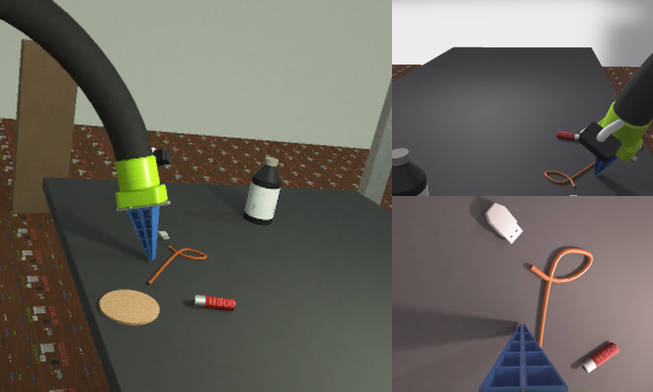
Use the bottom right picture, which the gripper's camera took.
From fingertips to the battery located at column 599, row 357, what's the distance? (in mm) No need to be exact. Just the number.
158

